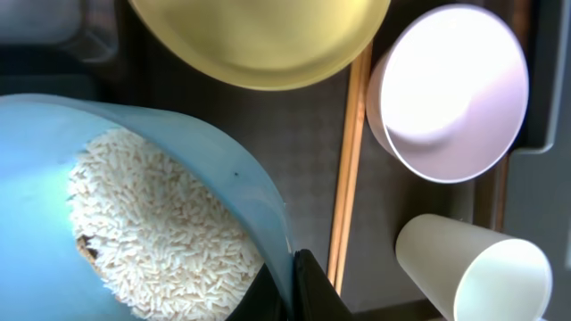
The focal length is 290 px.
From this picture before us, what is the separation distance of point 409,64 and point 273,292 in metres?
0.22

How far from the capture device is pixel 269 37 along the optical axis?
20.9cm

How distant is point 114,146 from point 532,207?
32.4cm

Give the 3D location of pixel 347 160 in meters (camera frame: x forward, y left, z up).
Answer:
(0.238, -0.049, 0.000)

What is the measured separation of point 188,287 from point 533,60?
1.058 feet

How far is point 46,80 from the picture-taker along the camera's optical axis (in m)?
0.19

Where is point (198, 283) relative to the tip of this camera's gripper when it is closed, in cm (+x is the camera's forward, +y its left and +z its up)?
(2.4, 3.6, -1.7)

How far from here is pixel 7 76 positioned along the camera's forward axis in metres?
0.18

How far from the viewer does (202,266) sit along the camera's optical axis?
118 millimetres

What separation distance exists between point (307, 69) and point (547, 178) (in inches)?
8.85

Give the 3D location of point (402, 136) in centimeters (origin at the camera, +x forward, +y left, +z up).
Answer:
(24.7, -9.8, 2.1)

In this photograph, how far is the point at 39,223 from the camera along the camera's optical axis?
4.35 inches

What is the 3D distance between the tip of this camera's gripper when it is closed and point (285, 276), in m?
0.03

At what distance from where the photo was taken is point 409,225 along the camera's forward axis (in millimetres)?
257

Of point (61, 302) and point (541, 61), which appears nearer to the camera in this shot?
point (61, 302)

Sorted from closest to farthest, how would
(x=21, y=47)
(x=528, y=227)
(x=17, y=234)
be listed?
(x=17, y=234) → (x=21, y=47) → (x=528, y=227)

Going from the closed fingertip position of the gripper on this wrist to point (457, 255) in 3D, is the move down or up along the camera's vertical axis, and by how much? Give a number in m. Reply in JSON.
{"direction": "down", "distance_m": 0.030}

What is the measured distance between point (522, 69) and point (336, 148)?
0.470ft

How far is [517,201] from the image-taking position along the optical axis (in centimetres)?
26.8

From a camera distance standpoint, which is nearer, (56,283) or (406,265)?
(56,283)

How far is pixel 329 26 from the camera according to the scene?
0.22 metres

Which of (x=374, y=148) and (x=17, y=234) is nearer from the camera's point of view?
(x=17, y=234)

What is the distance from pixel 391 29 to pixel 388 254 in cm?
19.4

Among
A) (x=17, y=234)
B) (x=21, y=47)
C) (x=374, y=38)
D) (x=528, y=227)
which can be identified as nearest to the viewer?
(x=17, y=234)

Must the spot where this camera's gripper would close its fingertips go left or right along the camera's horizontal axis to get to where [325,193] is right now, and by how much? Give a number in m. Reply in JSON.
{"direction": "right", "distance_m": 0.032}

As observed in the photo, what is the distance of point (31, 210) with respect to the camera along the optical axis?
108mm

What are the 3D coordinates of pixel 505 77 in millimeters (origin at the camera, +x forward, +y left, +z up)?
(212, -161, 62)
